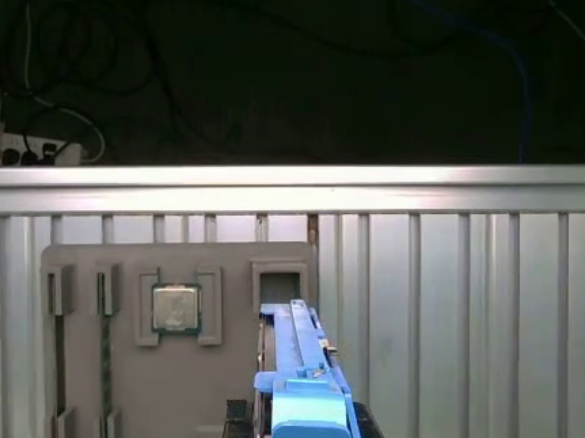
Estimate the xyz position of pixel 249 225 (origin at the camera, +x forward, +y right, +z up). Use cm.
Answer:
(41.7, -3.4, -0.5)

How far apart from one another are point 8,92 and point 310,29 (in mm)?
717

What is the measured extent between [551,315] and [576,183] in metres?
0.106

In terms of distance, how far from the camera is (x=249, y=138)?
1247mm

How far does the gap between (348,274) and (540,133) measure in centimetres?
105.4

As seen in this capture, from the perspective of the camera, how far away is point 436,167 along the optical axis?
16.72 inches

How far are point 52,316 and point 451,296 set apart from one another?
307mm

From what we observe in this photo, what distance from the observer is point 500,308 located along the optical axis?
432 mm

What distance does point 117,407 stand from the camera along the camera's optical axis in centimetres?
40.3

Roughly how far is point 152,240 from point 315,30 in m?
0.966

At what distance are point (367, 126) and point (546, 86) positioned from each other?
0.439 meters

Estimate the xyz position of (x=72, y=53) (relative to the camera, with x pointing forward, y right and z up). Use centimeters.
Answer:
(121.9, -51.1, 38.5)

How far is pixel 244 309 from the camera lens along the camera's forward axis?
0.409m

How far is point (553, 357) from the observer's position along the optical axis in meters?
0.435

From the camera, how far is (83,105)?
122.3 cm

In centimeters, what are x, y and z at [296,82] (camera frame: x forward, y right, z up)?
(125.0, 0.9, 31.9)

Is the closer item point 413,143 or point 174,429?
point 174,429

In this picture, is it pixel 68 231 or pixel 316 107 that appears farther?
pixel 316 107

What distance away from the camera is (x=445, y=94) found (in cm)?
127.4

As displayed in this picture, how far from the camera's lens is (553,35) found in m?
1.283
